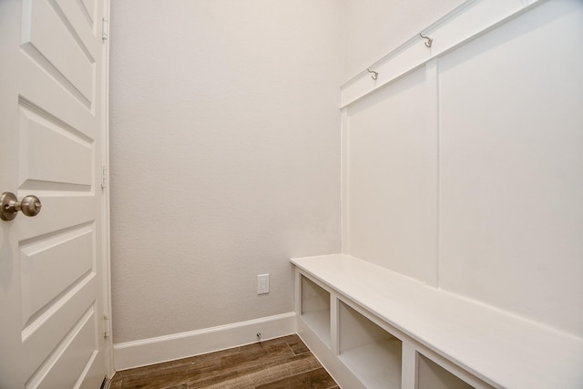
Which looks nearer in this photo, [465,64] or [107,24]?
[465,64]

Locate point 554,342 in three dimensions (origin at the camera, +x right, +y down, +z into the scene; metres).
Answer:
(0.85, 0.48, 0.77)

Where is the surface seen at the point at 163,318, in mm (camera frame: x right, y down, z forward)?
(-792, 767, 1460)

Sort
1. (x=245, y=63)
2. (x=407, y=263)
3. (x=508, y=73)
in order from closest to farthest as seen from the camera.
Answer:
(x=508, y=73) → (x=407, y=263) → (x=245, y=63)

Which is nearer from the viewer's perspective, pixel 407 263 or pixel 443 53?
pixel 443 53

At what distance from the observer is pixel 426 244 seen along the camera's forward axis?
4.12 feet

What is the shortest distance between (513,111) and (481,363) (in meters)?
0.91

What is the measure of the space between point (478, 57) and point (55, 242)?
1813 mm

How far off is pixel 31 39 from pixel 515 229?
170cm

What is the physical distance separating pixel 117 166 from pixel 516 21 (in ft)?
6.58

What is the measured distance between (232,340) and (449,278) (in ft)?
4.50

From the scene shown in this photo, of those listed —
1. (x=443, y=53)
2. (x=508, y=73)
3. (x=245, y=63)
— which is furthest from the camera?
(x=245, y=63)

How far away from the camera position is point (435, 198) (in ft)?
3.94

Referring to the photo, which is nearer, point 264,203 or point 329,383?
point 329,383

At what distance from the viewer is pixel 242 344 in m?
1.61

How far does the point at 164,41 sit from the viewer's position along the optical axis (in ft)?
4.79

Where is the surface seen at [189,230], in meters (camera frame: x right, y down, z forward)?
(-0.65, 0.23, 1.52)

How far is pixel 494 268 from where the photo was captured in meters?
0.99

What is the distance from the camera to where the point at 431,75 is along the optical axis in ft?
3.98

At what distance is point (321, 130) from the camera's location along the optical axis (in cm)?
187

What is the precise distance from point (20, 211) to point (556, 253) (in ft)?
5.43

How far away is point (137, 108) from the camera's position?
4.61ft

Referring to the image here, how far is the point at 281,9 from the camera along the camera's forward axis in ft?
5.69
